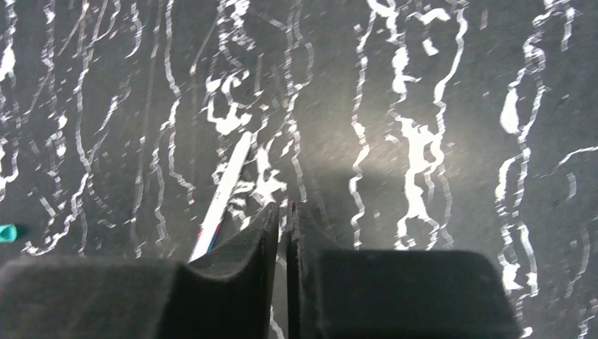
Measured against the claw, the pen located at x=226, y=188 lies left.
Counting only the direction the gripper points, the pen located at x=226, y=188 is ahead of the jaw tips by 4.3 cm.
